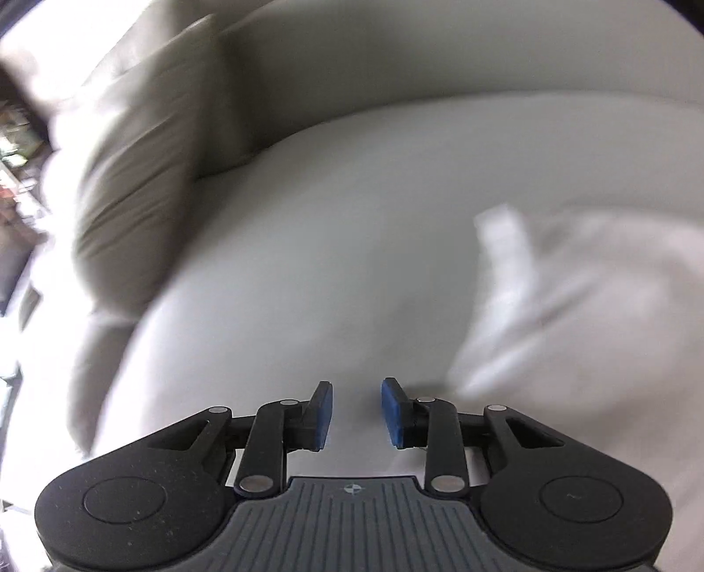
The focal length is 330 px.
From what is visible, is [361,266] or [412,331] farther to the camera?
[361,266]

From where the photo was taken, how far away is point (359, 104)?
334 mm

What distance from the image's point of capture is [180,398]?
16.8 centimetres

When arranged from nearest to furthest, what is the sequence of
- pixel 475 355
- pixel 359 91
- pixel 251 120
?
pixel 475 355, pixel 359 91, pixel 251 120

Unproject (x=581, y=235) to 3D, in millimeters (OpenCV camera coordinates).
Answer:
(114, -38, 135)

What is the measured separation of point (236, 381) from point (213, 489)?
0.369 feet

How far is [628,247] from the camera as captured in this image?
121 millimetres

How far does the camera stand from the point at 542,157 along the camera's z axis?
17.8 cm

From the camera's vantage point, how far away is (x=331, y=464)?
121 mm

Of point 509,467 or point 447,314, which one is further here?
point 447,314

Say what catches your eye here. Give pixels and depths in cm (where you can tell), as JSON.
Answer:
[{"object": "white garment", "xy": [585, 308], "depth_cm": 11.4}, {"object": "grey-beige cushion", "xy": [145, 185]}, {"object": "pale grey sofa seat", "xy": [317, 264], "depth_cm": 19.1}]

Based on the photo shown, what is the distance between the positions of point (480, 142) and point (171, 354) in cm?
26.7

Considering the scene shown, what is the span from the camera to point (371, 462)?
11.6cm

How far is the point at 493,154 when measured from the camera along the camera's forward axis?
194mm

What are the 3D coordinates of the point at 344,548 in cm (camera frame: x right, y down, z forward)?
(-0.2, 3.9, 4.3)

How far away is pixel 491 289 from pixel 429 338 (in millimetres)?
36

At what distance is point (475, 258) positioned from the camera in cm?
15.2

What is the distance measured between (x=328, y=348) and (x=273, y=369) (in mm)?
31
